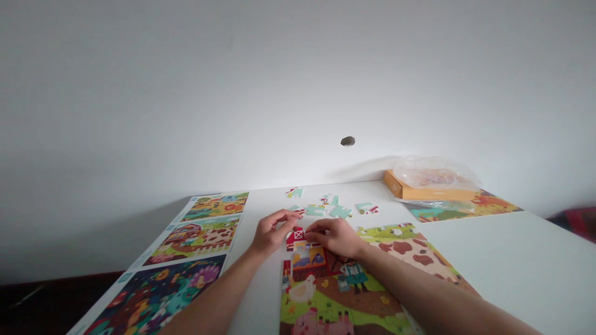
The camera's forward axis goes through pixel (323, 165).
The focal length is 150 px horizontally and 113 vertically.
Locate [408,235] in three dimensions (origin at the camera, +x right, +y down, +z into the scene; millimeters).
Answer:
(195, 213, 331)

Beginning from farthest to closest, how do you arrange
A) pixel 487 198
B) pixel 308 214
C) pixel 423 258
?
1. pixel 487 198
2. pixel 308 214
3. pixel 423 258

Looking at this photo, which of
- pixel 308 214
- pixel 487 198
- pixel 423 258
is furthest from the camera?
pixel 487 198

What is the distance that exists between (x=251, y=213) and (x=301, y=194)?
15.8 centimetres

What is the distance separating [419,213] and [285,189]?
0.415 metres

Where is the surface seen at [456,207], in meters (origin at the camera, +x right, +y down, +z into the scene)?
(0.376, 0.157, 0.409)

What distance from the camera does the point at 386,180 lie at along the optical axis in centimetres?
51.5

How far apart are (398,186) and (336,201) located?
196mm

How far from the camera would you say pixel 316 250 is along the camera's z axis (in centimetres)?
30.3

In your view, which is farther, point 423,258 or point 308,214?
point 308,214

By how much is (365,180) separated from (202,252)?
50.3 centimetres

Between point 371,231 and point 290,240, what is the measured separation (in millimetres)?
187

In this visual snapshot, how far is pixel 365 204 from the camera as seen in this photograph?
0.432 meters

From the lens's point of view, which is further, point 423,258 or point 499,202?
point 499,202

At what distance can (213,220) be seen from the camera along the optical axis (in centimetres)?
37.9

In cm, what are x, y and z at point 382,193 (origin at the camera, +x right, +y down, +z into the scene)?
(19.7, 12.2, 47.8)

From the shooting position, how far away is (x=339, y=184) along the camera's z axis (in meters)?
0.539

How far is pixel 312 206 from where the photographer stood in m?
0.429

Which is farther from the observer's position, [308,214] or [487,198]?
[487,198]

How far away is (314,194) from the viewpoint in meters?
0.483

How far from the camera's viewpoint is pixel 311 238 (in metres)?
0.292

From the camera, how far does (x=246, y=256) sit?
0.249 m

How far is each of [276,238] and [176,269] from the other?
218 mm
